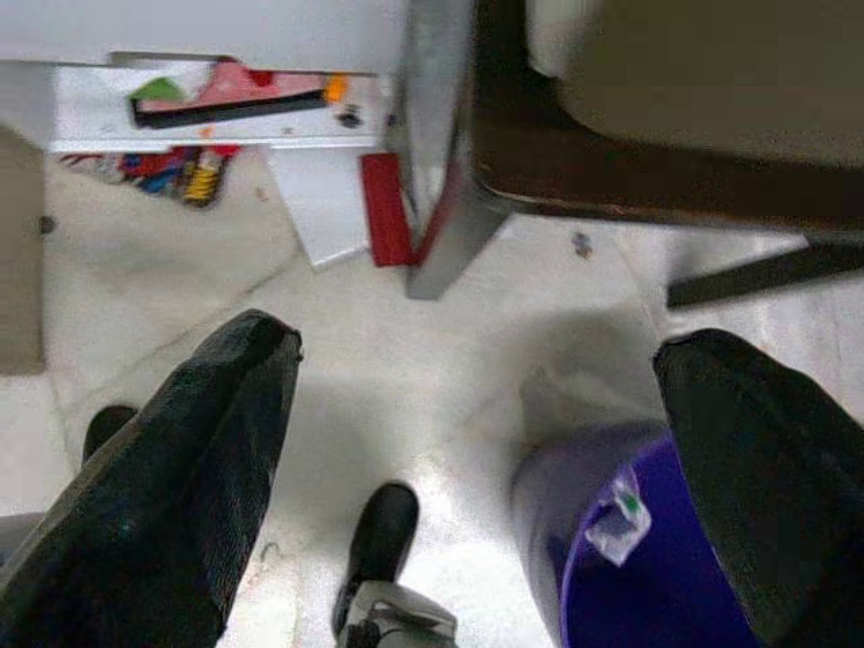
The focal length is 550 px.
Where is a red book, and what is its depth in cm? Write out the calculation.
Position in the image: (385, 208)
Endpoints: (377, 154), (394, 265)
Span in pixels = sqrt((394 - 377)^2 + (265 - 154)^2) = 112 px
True span ≈ 13.9 cm
Depth = focal length * true span / span in pixels = 550 * 13.9 / 112 = 68.3 cm
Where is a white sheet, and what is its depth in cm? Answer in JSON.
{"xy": [317, 203], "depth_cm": 67.9}
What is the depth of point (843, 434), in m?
0.067
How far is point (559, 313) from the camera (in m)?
0.726
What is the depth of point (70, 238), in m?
0.656
